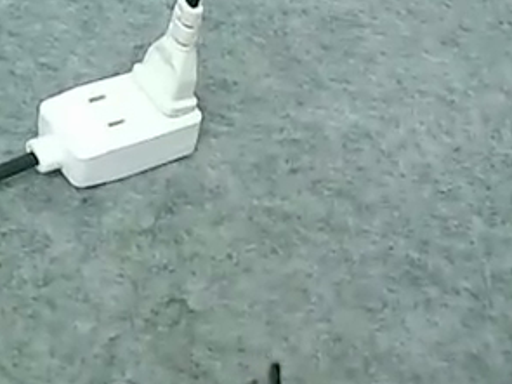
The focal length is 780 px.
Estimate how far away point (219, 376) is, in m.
0.24
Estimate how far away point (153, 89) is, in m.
0.27
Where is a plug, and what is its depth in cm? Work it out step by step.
Location: (117, 127)
Endpoints: (110, 76), (173, 159)
Size in the image = √((173 - 110)² + (159 - 76)²) = 104 px
Physical size ≈ 3.4 cm
Distance from the camera = focal length × physical size / size in the image = 780 × 3.4 / 104 = 25.5 cm
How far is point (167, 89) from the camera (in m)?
0.26
